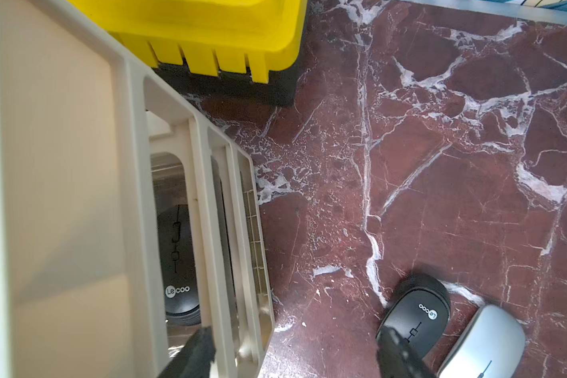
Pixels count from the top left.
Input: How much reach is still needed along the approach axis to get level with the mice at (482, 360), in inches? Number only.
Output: 4.8
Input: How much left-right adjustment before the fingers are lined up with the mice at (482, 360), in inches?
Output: right: 8.0
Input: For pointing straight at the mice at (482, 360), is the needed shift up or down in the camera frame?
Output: down
